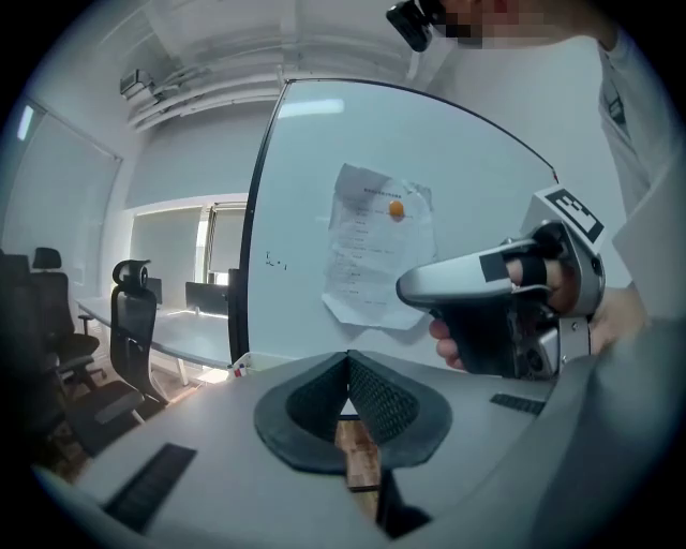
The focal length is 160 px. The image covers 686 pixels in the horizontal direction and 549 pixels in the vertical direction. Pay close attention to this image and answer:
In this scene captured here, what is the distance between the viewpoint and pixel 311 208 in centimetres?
28.9

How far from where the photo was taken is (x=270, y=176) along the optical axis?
0.938 ft

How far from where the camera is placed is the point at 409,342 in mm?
294

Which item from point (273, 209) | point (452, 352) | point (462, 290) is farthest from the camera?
point (273, 209)

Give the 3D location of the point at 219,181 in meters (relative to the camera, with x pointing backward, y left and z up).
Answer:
(-1.120, 1.120, 0.819)

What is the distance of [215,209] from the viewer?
1.285 metres

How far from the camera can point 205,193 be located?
1109 millimetres

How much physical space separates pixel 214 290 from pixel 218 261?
1.266 ft

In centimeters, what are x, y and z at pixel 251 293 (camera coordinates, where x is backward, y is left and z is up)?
(-28.4, 17.8, -3.9)

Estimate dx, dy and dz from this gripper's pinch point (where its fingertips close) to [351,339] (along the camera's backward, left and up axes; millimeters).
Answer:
(-180, -5, -71)

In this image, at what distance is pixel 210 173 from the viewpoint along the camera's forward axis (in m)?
1.108

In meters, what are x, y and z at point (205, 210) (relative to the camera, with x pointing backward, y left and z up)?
(-1.269, 1.396, 0.627)

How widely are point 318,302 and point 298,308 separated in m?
0.039

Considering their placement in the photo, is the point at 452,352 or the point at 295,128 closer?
the point at 452,352

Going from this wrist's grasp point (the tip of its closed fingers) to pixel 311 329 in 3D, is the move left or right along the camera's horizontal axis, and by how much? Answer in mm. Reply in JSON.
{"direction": "left", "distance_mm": 69}

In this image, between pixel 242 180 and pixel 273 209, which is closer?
pixel 273 209

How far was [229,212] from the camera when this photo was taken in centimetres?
130.4

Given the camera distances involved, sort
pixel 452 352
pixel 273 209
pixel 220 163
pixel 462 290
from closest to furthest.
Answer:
1. pixel 462 290
2. pixel 452 352
3. pixel 273 209
4. pixel 220 163

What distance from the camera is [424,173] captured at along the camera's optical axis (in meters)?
0.297

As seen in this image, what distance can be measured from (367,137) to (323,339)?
1.421ft

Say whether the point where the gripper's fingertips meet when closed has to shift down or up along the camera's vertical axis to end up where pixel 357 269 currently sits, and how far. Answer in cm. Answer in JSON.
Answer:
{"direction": "up", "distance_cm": 5.9}

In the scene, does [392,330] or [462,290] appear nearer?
[462,290]

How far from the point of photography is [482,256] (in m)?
0.083

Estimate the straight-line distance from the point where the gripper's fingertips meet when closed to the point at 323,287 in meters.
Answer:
0.186

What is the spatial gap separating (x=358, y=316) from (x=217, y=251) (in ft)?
5.272

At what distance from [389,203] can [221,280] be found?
63.67 inches

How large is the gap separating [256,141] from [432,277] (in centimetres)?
184.1
